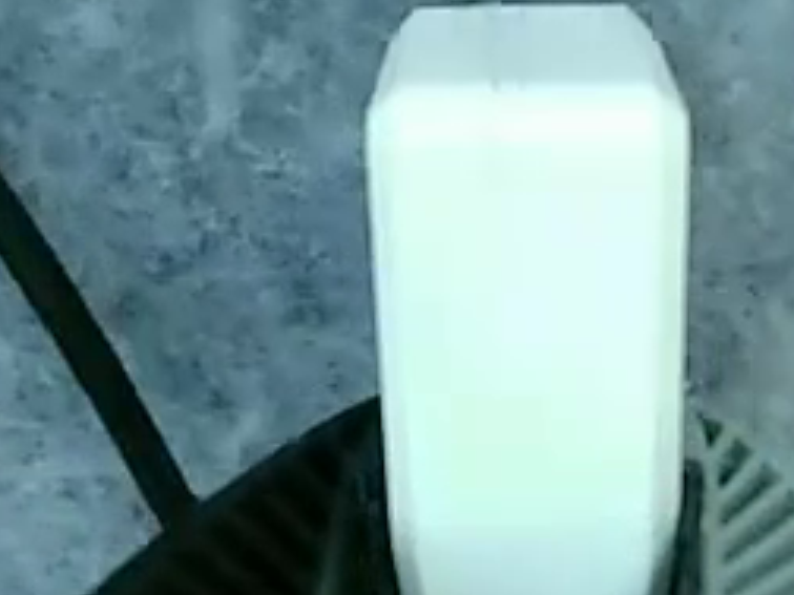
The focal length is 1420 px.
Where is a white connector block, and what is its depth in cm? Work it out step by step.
Pixel: (524, 124)
Opposite edges: (382, 365), (682, 365)
Apparent size = 682 - 382 = 300 px
True size ≈ 2.2 cm
Depth = focal length · true size / apparent size = 1420 · 2.2 / 300 = 10.4 cm
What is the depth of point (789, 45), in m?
0.12
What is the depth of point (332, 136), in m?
0.12
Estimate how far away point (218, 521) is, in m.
0.11
